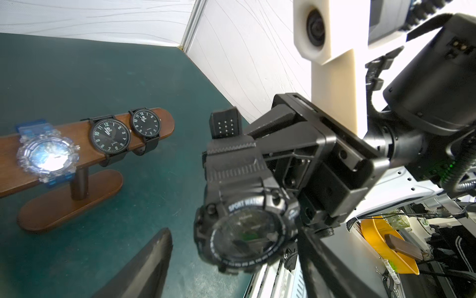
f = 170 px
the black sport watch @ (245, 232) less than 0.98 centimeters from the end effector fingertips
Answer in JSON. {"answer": false}
